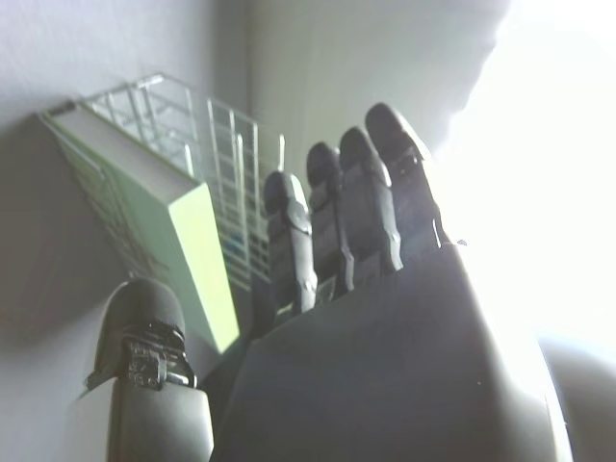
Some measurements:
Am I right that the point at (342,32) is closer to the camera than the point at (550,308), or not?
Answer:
yes
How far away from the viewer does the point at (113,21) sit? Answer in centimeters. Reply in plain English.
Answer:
That's 24.2 centimeters.
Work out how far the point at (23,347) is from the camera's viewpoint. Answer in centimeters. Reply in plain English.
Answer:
About 31.9 centimeters from the camera.
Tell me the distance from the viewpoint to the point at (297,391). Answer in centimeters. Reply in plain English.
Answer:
That's 7.5 centimeters.
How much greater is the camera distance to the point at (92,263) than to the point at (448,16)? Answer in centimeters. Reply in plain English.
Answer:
I'd say 4.8 centimeters.
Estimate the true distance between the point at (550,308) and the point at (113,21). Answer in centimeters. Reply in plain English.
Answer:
I get 64.1 centimeters.
